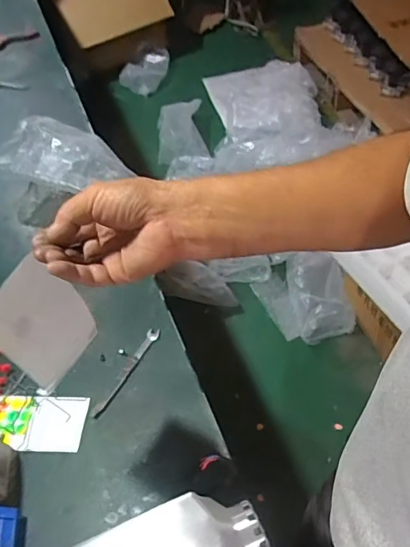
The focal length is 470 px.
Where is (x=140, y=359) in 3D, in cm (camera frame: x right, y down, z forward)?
(-12.1, 17.2, 90.8)

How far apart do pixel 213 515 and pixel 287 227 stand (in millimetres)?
353

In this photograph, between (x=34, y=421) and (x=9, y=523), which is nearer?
(x=9, y=523)

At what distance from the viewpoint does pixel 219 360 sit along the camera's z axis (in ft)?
5.490

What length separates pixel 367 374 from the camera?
1550 millimetres

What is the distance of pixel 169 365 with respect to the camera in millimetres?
888

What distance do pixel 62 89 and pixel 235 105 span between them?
1.161 m

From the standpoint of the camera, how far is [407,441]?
10.05 inches

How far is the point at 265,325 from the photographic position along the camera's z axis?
176.9cm

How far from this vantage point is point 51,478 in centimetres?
78.4

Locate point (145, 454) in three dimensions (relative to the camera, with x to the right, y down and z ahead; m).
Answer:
(-0.102, 0.314, 0.776)

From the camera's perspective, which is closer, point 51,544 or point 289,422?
point 51,544

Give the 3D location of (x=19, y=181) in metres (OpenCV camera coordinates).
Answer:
(-0.444, -0.199, 1.294)

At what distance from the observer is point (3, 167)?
125.8 centimetres

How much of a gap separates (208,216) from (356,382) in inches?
51.19

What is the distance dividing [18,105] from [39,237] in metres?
1.244

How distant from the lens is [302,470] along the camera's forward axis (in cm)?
140.1

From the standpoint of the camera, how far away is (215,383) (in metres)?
1.602

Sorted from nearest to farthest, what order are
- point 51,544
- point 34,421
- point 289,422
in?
1. point 51,544
2. point 34,421
3. point 289,422

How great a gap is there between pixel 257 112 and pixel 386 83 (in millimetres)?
611

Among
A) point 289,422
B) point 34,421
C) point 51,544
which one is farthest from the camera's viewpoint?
point 289,422

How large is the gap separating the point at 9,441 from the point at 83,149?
759mm
